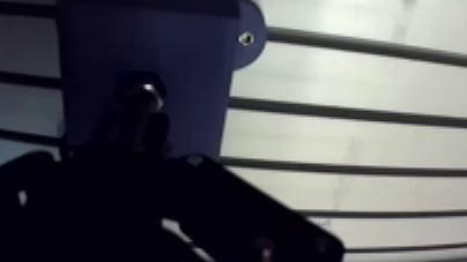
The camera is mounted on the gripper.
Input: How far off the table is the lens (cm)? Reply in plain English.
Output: The camera is at 22.8 centimetres.
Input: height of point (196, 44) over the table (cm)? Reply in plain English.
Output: It's 7.0 centimetres up.
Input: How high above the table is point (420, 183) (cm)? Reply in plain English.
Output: Its height is 0.0 centimetres.
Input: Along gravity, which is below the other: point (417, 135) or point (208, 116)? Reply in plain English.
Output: It's point (417, 135).
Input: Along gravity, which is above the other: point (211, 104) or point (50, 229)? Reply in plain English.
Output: Point (50, 229) is higher.
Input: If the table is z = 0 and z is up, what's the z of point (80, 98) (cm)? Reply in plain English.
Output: Its height is 7.1 centimetres.
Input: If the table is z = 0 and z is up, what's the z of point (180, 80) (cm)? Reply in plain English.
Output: Its height is 7.0 centimetres.
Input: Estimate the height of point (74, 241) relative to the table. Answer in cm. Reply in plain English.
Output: Its height is 17.2 centimetres.
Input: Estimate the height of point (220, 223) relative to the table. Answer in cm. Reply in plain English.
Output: It's 15.1 centimetres up.
